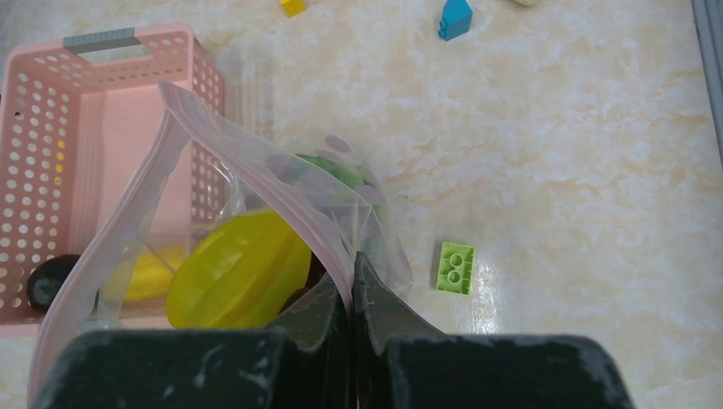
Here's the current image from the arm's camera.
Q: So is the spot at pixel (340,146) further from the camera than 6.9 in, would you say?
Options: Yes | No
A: Yes
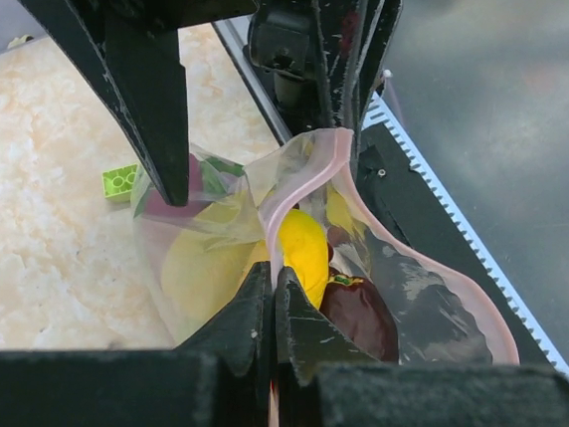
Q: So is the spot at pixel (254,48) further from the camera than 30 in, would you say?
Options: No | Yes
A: No
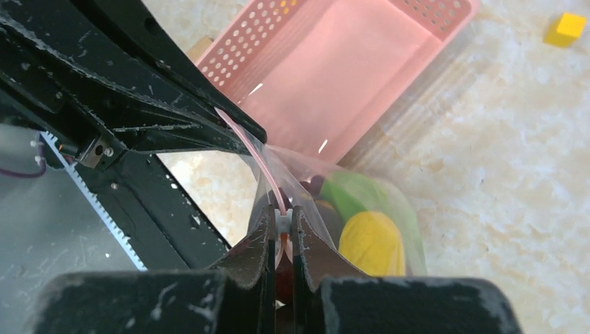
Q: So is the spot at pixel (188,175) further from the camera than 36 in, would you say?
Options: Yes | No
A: No
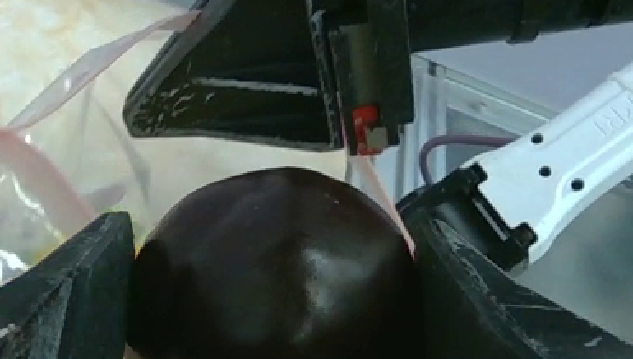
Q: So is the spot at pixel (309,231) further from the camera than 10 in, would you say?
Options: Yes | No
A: No
